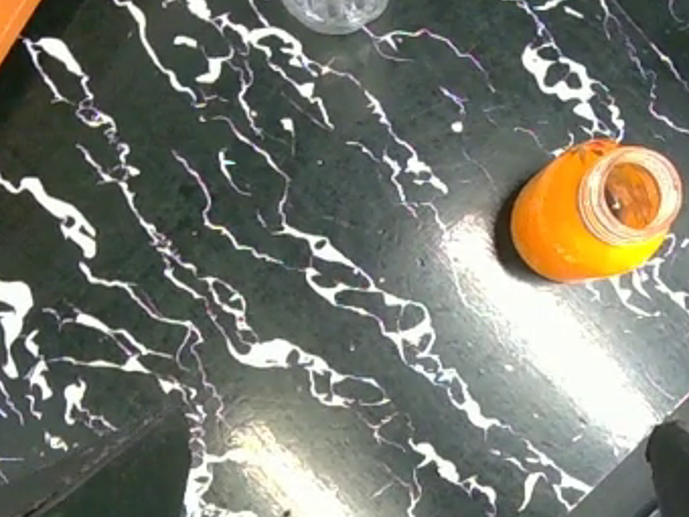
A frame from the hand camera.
For someone behind the camera facing the same way, is the orange bottle seen at (596,211) on their right-hand side? yes
If you ran np.fliplr on the photo, which side would the orange bottle seen at (596,211) appear on, right or left? left
